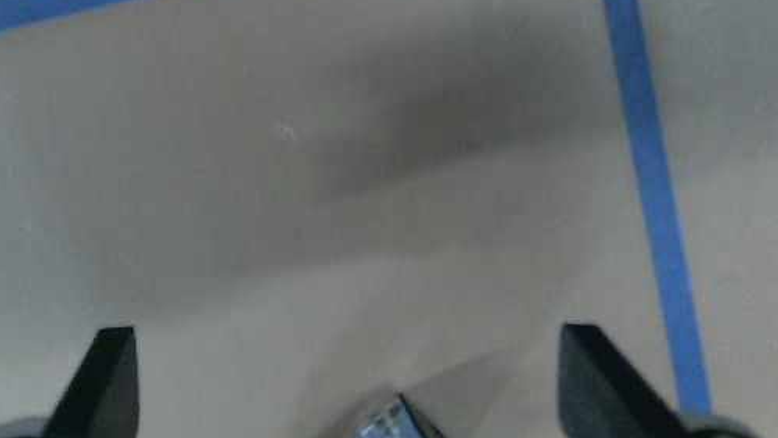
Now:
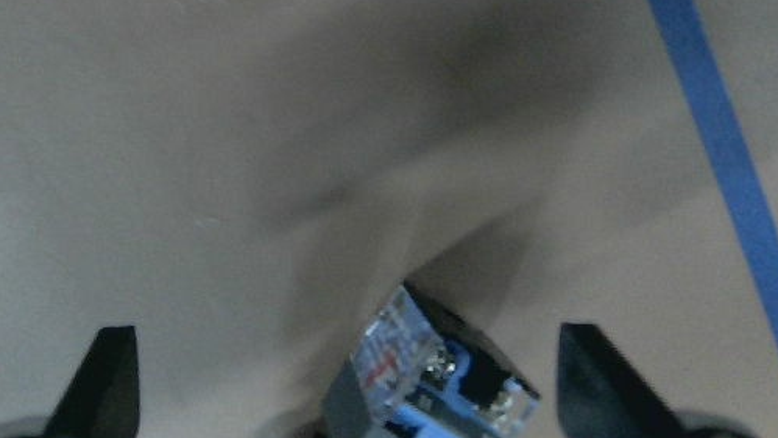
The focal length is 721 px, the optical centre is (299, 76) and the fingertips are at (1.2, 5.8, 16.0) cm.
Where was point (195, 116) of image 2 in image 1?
[253, 226]
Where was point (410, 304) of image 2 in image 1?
[404, 415]
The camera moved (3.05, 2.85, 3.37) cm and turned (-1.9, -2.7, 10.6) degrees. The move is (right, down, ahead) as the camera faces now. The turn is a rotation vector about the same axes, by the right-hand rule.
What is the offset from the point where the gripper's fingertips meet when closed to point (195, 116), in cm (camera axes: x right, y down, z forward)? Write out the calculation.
Same point in image 1: (253, 226)
Lens distortion: small
Without the rotation = (253, 226) rotated by (1.9, 2.7, -10.6) degrees = (313, 204)
Disparity in x = 313 − 195 = 118 px
Pixels from centre = 313 − 299 = 14 px
Depth = (focal length × move right − pixels from centre × move ahead) / disparity = (721 × 3.05 − 14 × 3.37) / 118 = (2199.05 − 47.18) / 118 = 2151.87 / 118 = 18.2 cm
Right of the camera = (x − centre x) × depth / focal length = (195 − 299) × 18.2 / 721 = -2.6 cm
Down from the camera = (y − centre y) × depth / focal length = (116 − 76) × 18.2 / 721 = 1.0 cm
From the fingertips = (right, down, depth) − fingertips = (-2.6, 1.0, 18.2) − (1.2, 5.8, 16.0) = (-3.8, -4.8, 2.2) cm
Between the fingers? no
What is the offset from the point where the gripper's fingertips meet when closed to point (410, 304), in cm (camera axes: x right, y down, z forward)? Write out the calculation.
Same point in image 1: (404, 415)
Lens distortion: small
Without the rotation = (404, 415) rotated by (1.9, 2.7, -10.6) degrees = (495, 362)
Disparity in x = 495 − 410 = 85 px
Pixels from centre = 495 − 299 = 196 px
Depth = (focal length × move right − pixels from centre × move ahead) / disparity = (721 × 3.05 − 196 × 3.37) / 85 = (2199.05 − 660.52) / 85 = 1538.53 / 85 = 18.1 cm
Right of the camera = (x − centre x) × depth / focal length = (410 − 299) × 18.1 / 721 = 2.8 cm
Down from the camera = (y − centre y) × depth / focal length = (304 − 76) × 18.1 / 721 = 5.7 cm
From the fingertips = (right, down, depth) − fingertips = (2.8, 5.7, 18.1) − (1.2, 5.8, 16.0) = (1.6, -0.1, 2.1) cm
Between the fingers? no
